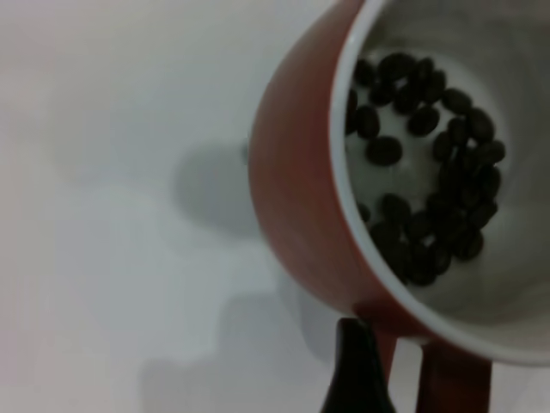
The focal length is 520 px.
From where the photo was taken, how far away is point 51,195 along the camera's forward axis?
166 mm

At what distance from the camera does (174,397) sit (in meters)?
0.172

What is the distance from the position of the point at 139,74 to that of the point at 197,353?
9.2 cm

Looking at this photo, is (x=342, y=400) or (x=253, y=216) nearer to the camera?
(x=342, y=400)

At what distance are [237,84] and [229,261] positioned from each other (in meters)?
0.059

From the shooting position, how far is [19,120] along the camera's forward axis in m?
0.164

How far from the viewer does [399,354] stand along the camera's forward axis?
0.181m

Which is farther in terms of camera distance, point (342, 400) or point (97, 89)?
point (97, 89)

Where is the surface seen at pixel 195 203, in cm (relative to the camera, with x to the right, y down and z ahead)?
(-2.5, -0.2, 17.2)

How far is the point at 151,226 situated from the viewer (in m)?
0.170

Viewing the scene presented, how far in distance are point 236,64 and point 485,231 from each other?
10.0cm

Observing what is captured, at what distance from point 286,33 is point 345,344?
0.107 m

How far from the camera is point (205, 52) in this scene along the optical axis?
0.170 m

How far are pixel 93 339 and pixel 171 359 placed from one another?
2.6 centimetres

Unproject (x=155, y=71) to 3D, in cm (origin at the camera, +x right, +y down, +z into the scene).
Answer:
(-3.7, -4.5, 16.8)

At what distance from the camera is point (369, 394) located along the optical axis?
93 mm

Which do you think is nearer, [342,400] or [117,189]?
[342,400]

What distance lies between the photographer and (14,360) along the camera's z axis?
0.166 metres

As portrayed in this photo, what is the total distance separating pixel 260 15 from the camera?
0.172 metres

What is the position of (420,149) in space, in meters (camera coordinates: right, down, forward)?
(0.051, -0.021, 0.178)

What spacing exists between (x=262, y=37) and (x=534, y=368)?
0.491ft
